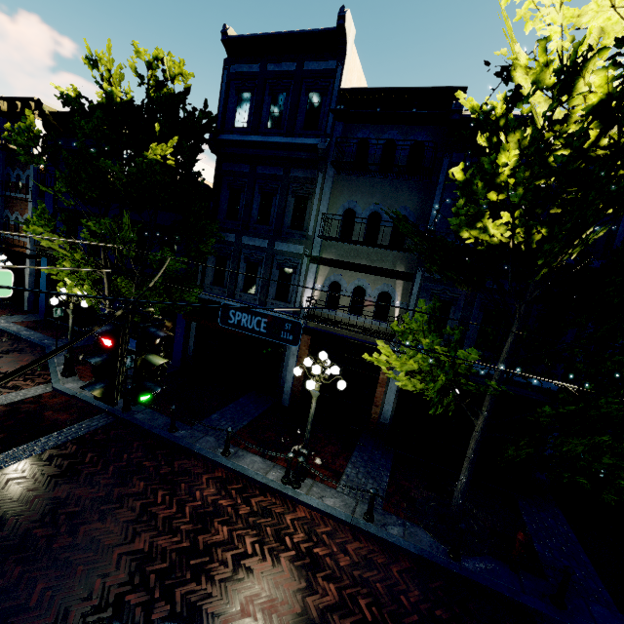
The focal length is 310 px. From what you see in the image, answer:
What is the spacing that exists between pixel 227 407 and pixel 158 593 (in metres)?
6.62

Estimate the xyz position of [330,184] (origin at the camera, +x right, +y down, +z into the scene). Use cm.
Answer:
(69, -485, 1188)

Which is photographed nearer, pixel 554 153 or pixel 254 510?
pixel 554 153

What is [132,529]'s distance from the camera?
6488 mm

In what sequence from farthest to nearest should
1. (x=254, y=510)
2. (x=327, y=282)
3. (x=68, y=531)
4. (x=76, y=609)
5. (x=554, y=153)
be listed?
1. (x=327, y=282)
2. (x=254, y=510)
3. (x=68, y=531)
4. (x=76, y=609)
5. (x=554, y=153)

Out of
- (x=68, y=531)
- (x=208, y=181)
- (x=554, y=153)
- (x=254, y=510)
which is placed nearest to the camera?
(x=554, y=153)

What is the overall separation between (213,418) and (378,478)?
5.82m

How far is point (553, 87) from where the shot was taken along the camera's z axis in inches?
161

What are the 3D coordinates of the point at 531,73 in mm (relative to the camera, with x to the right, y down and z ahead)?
(3320, -3599, 4711)

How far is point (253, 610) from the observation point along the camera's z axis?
17.8ft

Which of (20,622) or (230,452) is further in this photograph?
(230,452)

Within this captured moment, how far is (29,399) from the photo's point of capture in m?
10.3

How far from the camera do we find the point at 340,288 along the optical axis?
12398 millimetres

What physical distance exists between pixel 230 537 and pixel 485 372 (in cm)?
861

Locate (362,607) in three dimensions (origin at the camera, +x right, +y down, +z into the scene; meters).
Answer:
(0.94, 5.51, 5.81)

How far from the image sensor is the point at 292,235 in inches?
514

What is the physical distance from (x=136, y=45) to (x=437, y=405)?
11691 millimetres

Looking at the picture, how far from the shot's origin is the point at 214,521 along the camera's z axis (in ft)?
23.1

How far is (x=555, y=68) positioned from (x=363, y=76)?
12075 millimetres

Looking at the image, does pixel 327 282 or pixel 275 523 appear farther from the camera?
pixel 327 282

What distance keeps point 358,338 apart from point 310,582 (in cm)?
757

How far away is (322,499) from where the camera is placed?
8109mm

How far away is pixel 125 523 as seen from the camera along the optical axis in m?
6.61
